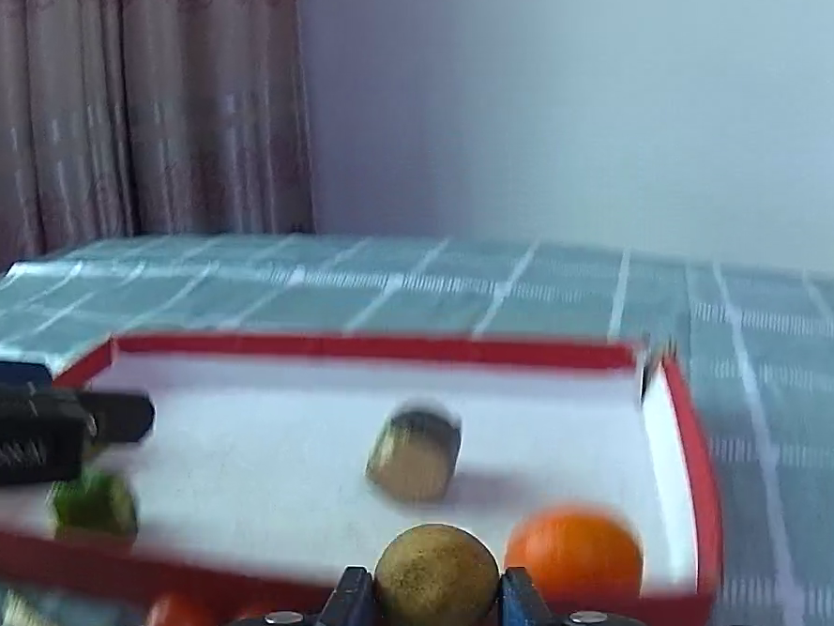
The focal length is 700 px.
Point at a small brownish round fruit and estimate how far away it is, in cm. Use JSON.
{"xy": [433, 577], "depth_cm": 13.6}
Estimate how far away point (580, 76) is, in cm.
106.7
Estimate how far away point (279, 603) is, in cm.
21.0
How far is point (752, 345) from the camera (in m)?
0.451
